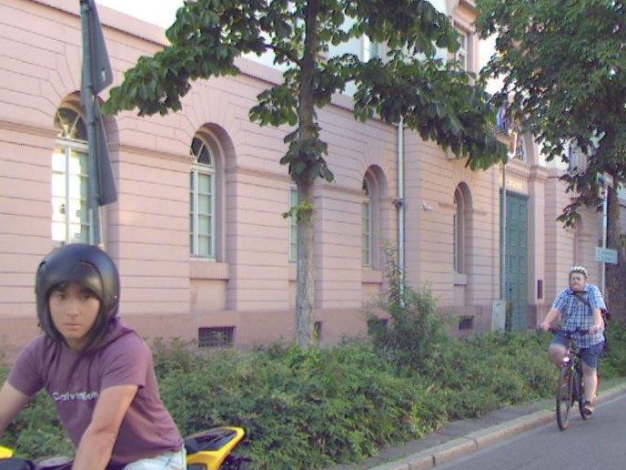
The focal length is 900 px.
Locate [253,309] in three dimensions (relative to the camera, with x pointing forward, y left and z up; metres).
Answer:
(17.33, 1.13, -1.39)

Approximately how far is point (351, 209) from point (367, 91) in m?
10.7

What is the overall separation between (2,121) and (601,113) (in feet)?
36.5

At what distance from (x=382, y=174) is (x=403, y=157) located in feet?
2.75

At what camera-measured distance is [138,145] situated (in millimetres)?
14946

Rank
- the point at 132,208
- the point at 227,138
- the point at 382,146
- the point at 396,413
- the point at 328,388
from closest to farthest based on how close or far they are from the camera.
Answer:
1. the point at 328,388
2. the point at 396,413
3. the point at 132,208
4. the point at 227,138
5. the point at 382,146

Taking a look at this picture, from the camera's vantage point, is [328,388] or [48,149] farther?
[48,149]

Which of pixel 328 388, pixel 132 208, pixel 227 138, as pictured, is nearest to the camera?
pixel 328 388

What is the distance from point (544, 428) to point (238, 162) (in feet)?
29.0

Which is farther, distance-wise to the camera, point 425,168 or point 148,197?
point 425,168

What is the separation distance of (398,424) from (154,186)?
25.5ft

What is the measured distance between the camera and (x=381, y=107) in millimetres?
10271

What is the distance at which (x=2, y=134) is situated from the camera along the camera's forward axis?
12.8 m

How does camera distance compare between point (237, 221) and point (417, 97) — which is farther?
point (237, 221)

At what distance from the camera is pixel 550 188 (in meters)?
32.0

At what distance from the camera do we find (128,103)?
27.7 ft

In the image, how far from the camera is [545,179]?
105 feet

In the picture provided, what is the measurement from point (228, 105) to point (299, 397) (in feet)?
33.3

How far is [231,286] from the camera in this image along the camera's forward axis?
17.2 metres

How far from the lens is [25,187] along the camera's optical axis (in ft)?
43.0

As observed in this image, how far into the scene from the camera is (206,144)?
17.3m

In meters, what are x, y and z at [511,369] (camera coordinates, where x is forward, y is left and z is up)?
(12.54, -2.80, -1.82)

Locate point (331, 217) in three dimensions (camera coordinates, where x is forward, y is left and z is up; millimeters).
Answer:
(19972, -420, 369)
